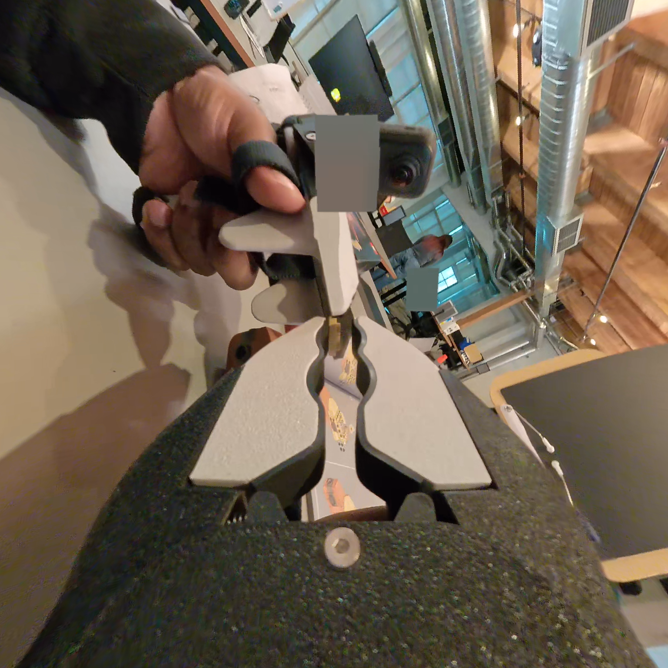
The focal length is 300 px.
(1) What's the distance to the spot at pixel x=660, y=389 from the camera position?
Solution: 0.510 meters
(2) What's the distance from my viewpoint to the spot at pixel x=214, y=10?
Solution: 1.287 meters
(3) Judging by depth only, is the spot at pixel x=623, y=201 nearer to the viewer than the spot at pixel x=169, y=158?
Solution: no
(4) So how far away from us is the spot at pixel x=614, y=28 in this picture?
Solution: 2.079 meters
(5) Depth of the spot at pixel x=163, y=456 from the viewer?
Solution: 0.068 meters
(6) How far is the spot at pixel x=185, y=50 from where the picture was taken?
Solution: 0.181 meters
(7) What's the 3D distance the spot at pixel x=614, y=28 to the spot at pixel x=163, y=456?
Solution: 3.542 meters
